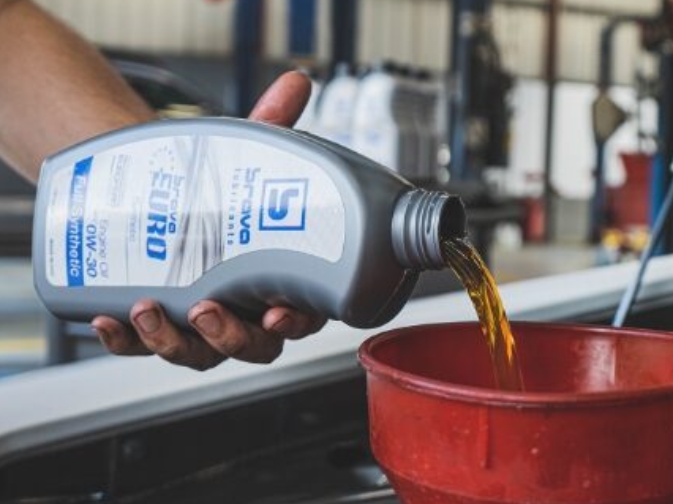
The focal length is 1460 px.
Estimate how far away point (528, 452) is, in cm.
66.8
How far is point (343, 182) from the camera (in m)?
0.807
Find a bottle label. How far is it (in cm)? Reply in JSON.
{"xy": [184, 212], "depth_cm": 88.5}
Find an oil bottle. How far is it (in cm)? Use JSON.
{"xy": [233, 225], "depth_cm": 85.8}
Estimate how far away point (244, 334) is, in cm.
89.5
